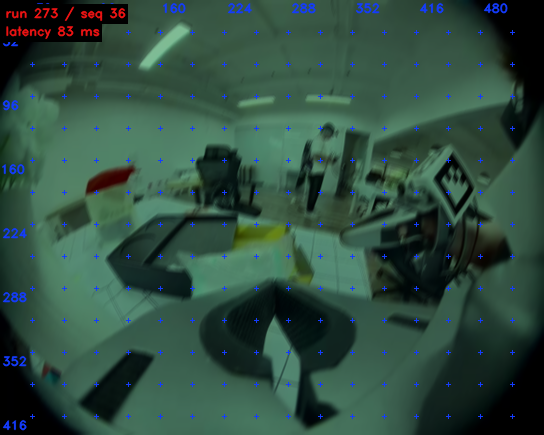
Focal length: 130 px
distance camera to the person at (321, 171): 2.09 metres
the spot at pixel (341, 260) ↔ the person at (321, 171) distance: 2.11 metres
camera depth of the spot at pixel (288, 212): 2.63 metres
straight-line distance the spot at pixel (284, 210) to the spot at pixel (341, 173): 2.88 metres
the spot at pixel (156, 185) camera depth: 2.58 metres
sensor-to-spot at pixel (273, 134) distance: 4.36 metres
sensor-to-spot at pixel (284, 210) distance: 2.71 metres
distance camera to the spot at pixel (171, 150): 2.76 metres
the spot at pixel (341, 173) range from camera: 4.04 metres
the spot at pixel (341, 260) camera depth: 0.31 metres
